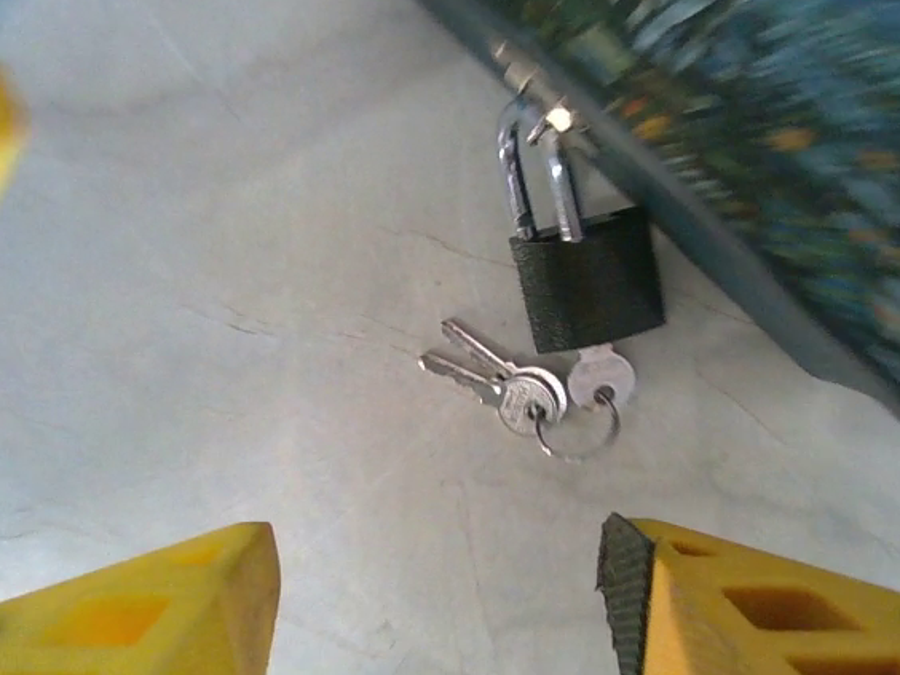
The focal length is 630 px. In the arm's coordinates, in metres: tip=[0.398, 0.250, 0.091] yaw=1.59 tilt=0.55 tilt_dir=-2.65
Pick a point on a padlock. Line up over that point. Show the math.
Padlock: at (588, 273)
Going straight down, the gripper lands at: (518, 458)
Gap right in the image ≈ 0.019 m
Gap up in the image ≈ 0.047 m
Image right, in the arm's axes = (cos(yaw), sin(yaw)) = (cos(1.59), sin(1.59)) = (-0.019, 1.000)
Image up, in the arm's axes = (-sin(yaw), cos(yaw)) = (-1.000, -0.019)
Move = gap right × image right + gap up × image up = 0.019 × (-0.019, 1.000) + 0.047 × (-1.000, -0.019) = (-0.047, 0.018) m
Target = tip + move = (0.398, 0.250) + (-0.047, 0.018) = (0.351, 0.268) m
Length of the move = √((-0.047)² + 0.018²) = 0.050 m
Already lined up (within 0.02 m)? 0.050 ≥ 0.02, so no
